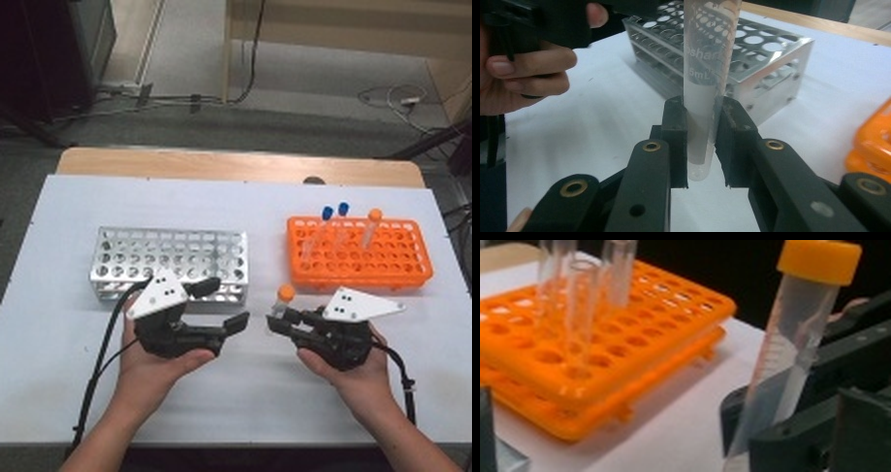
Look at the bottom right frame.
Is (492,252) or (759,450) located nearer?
(759,450)

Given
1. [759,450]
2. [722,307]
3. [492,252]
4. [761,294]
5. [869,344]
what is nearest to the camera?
[759,450]

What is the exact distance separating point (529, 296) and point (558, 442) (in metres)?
0.12

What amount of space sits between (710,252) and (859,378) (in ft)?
3.44

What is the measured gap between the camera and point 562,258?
30.0 cm

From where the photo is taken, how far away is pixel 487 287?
46.8cm

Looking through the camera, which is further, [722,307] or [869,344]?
[722,307]

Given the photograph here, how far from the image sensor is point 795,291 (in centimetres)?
15.2

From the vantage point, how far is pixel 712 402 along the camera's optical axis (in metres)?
0.39

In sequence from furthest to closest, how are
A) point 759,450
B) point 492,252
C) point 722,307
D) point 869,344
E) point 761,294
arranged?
point 761,294
point 492,252
point 722,307
point 869,344
point 759,450

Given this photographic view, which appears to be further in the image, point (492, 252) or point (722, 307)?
point (492, 252)

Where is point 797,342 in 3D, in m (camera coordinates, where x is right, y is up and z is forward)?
(0.033, 0.004, 0.155)

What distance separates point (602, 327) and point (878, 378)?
0.20 m

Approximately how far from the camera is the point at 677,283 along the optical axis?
46.5 cm

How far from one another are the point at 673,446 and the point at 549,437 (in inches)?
3.32

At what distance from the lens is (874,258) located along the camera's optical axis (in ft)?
3.40

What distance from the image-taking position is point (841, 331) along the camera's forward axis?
8.36 inches

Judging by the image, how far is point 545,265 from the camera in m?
0.30

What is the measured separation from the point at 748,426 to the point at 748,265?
41.23 inches

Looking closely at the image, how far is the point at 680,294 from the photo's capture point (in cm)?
44.5

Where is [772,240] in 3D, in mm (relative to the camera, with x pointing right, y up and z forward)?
(186, 250, 1134)

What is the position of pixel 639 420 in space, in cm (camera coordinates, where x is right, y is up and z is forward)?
(-3.3, -4.6, 34.2)

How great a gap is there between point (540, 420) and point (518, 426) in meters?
0.03
